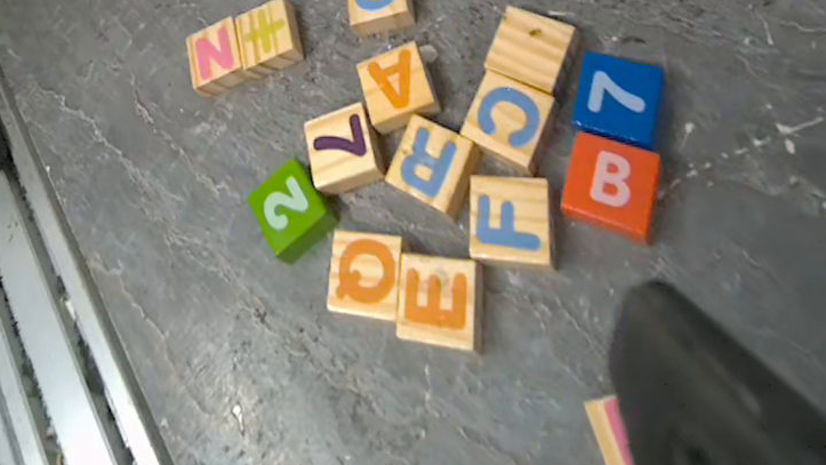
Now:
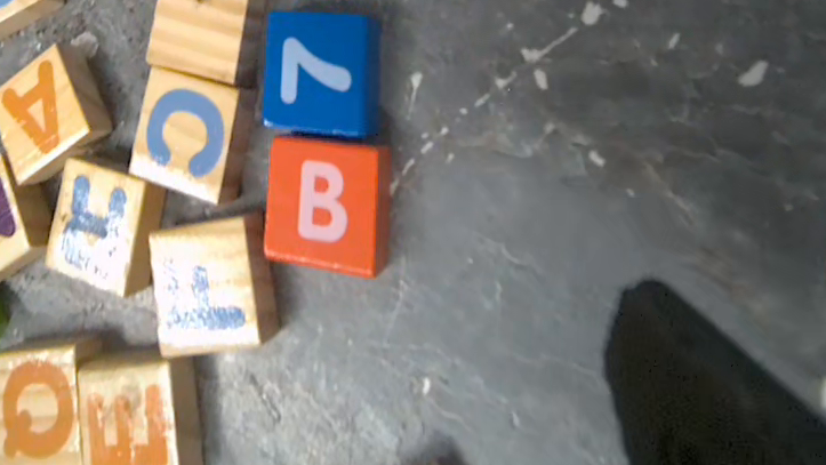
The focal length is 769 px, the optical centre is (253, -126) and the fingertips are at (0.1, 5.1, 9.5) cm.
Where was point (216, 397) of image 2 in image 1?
[498, 306]
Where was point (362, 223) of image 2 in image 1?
[642, 200]
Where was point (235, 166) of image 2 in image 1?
[540, 151]
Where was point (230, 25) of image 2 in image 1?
[553, 54]
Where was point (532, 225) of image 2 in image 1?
[771, 241]
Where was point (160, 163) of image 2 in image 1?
[485, 132]
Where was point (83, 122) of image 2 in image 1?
[430, 95]
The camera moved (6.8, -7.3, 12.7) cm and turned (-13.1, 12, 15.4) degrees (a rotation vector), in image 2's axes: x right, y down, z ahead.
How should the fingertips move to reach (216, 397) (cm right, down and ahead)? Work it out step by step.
Match in image 1: (498, 306)
Lens distortion: small
Without the rotation = (498, 306) rotated by (13.1, -12, -15.4) degrees = (387, 36)
Disparity in y = 36 - 397 = -361 px
Pixels from centre = 36 - (-126) = 162 px
Depth = (focal length * move down - pixels from centre * move ahead) / disparity = (769 * (-7.3) - 162 * 12.7) / (-361) = (-5613.7 - 2057.4) / (-361) = -7671.1 / (-361) = 21.2 cm
Right of the camera ~ -1.0 cm
Down from the camera ~ 13.5 cm
From the fingertips = (right, down, depth) - fingertips = (-1.0, 13.5, 21.2) - (0.1, 5.1, 9.5) = (-1.1, 8.4, 11.7) cm
Between the fingers? no
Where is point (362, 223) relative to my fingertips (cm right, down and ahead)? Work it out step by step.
Match in image 1: (642, 200)
Lens distortion: small
Without the rotation = (642, 200) rotated by (13.1, -12, -15.4) degrees = (484, -86)
Disparity in y = -86 - 223 = -309 px
Pixels from centre = -86 - (-126) = 40 px
Depth = (focal length * move down - pixels from centre * move ahead) / disparity = (769 * (-7.3) - 40 * 12.7) / (-309) = (-5613.7 - 508) / (-309) = -6121.7 / (-309) = 19.8 cm
Right of the camera ~ 2.8 cm
Down from the camera ~ 8.4 cm
From the fingertips = (right, down, depth) - fingertips = (2.8, 8.4, 19.8) - (0.1, 5.1, 9.5) = (2.7, 3.3, 10.3) cm
Between the fingers? no
